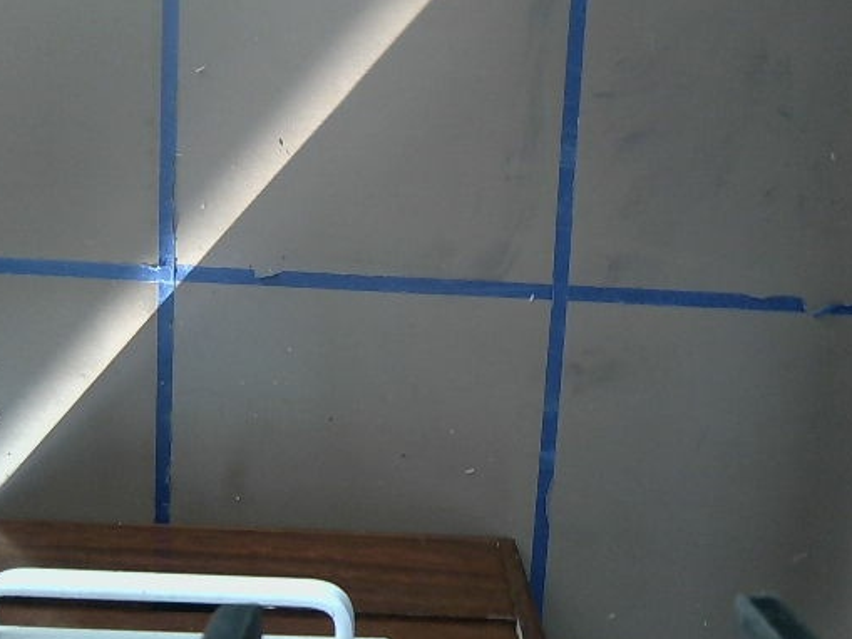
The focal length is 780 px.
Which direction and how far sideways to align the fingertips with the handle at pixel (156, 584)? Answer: 13.1cm left
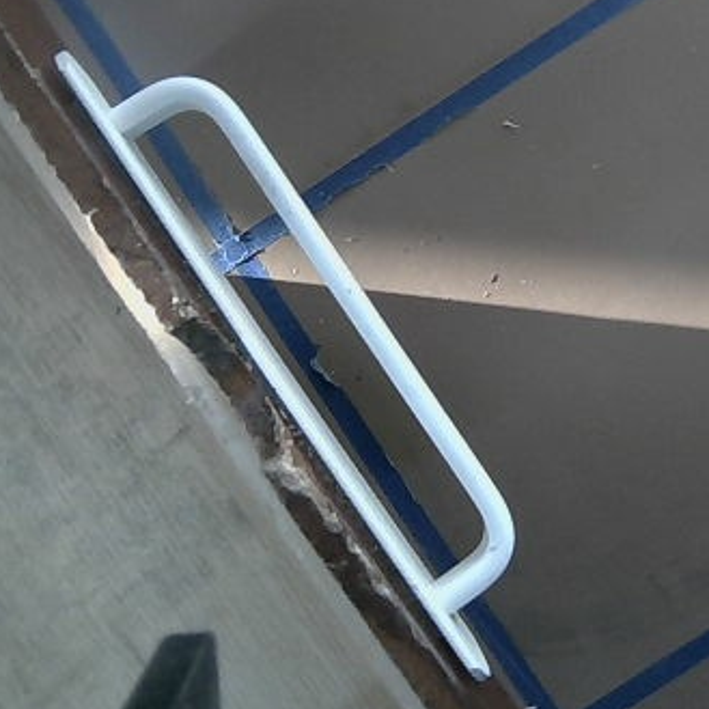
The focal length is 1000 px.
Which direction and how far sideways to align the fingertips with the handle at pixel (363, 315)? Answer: 3.4cm left
